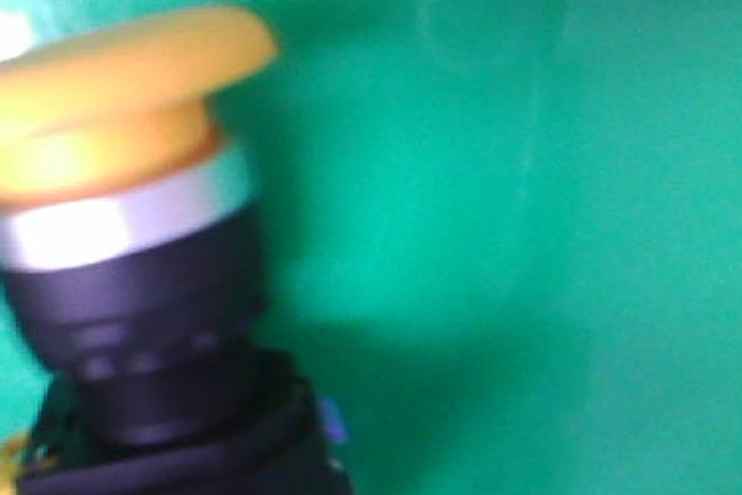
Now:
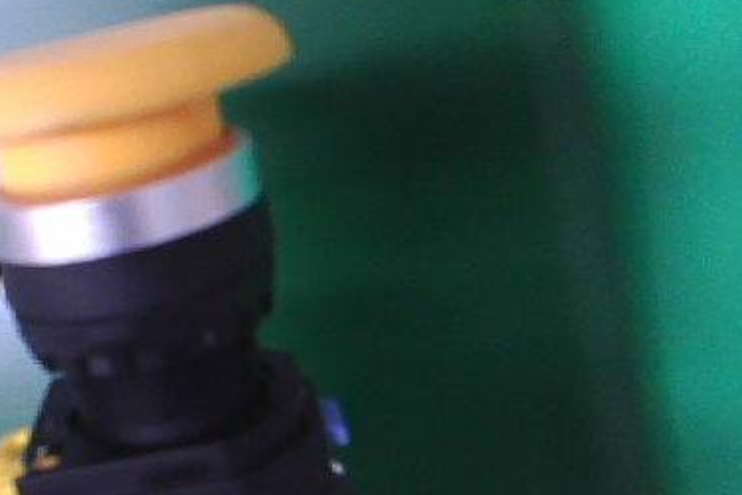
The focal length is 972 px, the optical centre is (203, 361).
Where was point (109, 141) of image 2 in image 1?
moved
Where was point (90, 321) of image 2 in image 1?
moved
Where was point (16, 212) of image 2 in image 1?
moved
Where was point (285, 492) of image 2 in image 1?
moved
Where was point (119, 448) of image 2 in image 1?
moved
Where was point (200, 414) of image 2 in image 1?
moved
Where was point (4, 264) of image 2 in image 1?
moved
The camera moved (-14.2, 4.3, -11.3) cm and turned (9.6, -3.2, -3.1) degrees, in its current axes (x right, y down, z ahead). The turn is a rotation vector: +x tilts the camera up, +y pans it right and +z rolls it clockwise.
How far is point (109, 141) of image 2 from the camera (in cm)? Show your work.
Match in image 1: it moved, so can't triangulate
Depth ≈ 8.8 cm
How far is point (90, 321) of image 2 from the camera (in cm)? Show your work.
Match in image 1: it moved, so can't triangulate
Depth ≈ 9.2 cm
